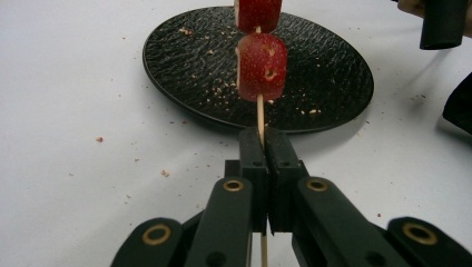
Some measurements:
The distance from the camera to the round black slate plate at (189, 56) comes out to 9.0 inches.
In reality, the slice at (261, 50) is 0.7 inches wide.
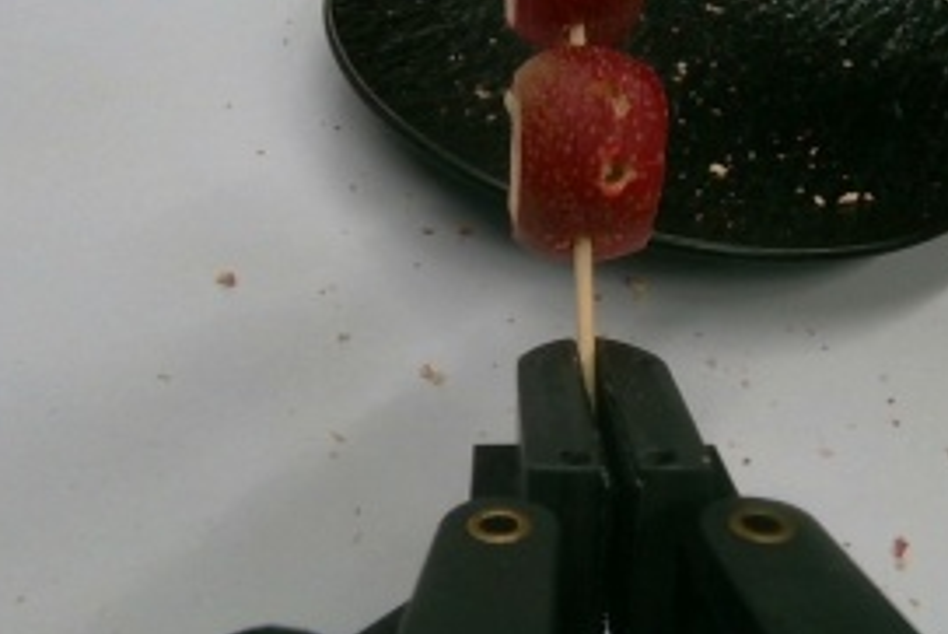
The distance from the camera to the round black slate plate at (848, 124) comes out to 8.9 inches.
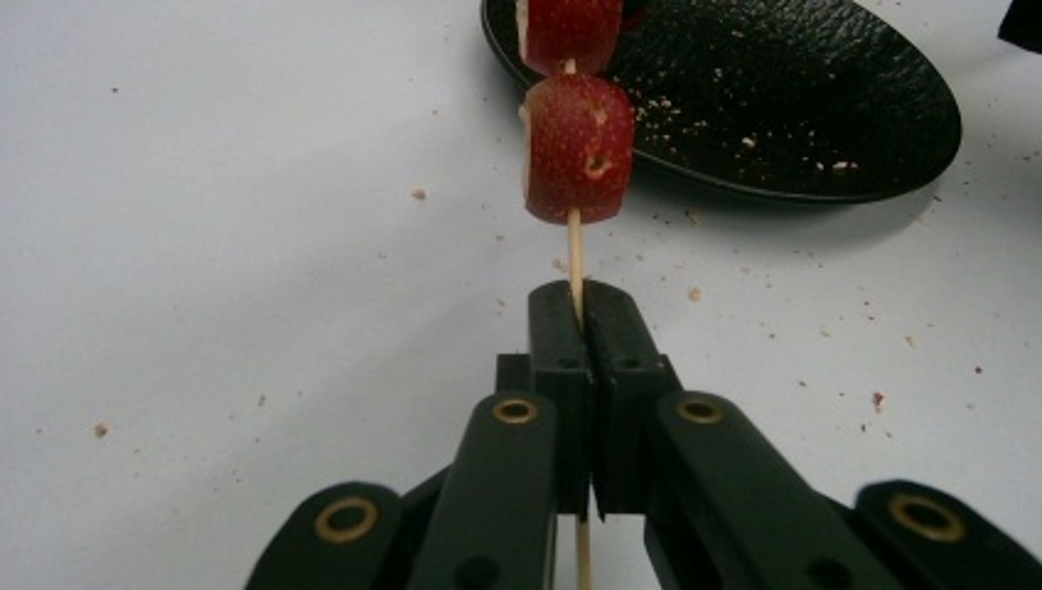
The distance from the camera to the slice at (576, 111) comes out to 3.3 inches.
